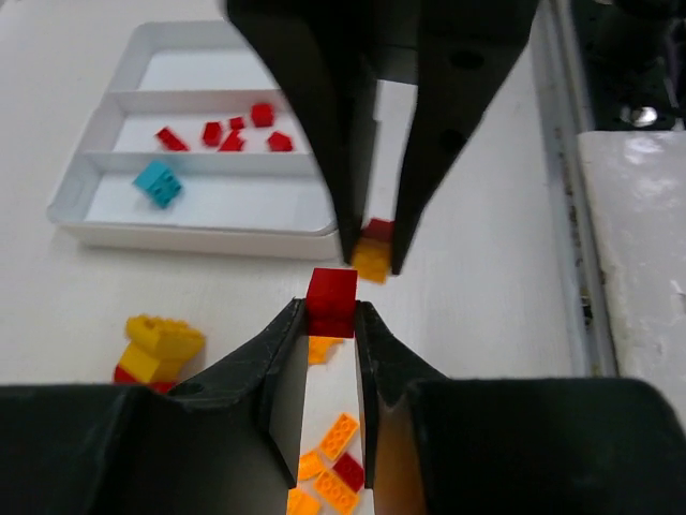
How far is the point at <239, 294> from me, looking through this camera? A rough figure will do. ~37 cm
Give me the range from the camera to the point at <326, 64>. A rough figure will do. ~10 cm
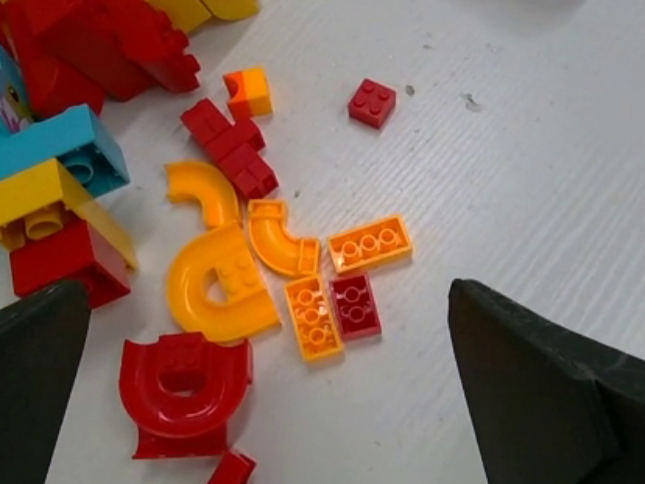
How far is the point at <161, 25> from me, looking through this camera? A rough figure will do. ~26 cm
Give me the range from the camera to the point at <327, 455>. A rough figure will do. ~23 cm
